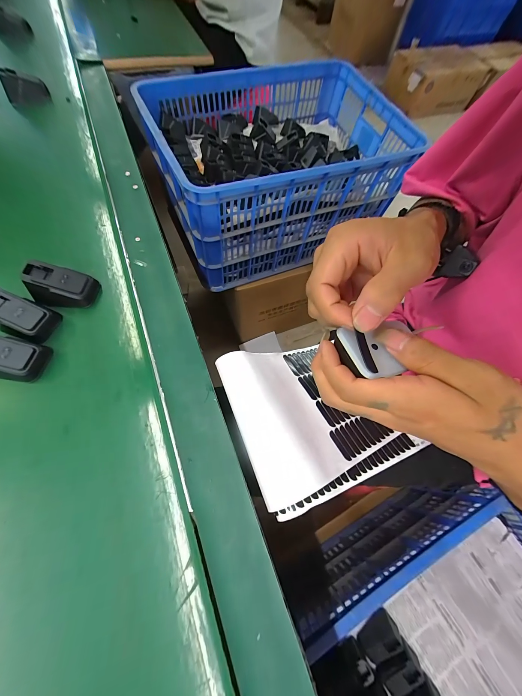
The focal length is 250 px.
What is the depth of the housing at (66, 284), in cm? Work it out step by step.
Edges: (21, 275), (100, 293)
Actual span ≈ 9.6 cm
Apparent span = √((100 − 21)² + (293 − 275)²) = 81 px
Distance from the camera = focal length × actual span ÷ apparent span = 250 × 9.6 ÷ 81 = 29.6 cm
